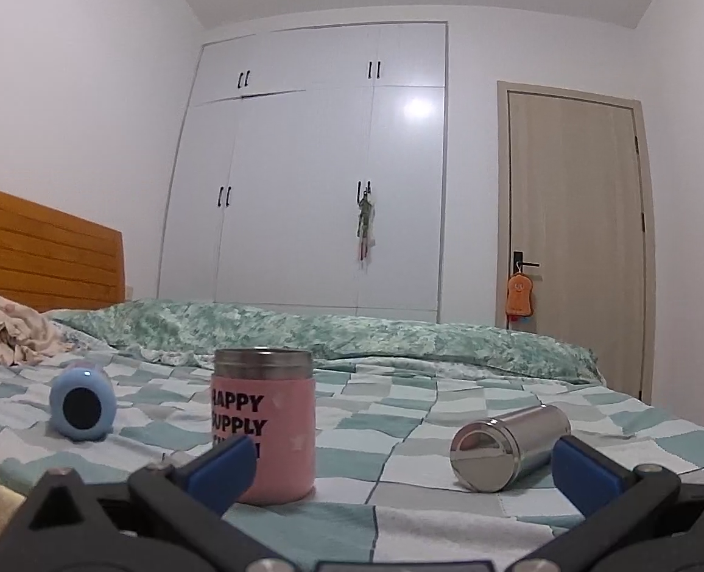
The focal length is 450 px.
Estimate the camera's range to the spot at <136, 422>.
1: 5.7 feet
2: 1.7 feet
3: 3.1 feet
2
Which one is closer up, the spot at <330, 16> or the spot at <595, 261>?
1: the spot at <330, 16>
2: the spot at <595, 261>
2
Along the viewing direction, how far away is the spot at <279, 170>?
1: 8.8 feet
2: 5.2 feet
1
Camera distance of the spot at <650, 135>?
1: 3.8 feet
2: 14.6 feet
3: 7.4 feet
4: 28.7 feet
3
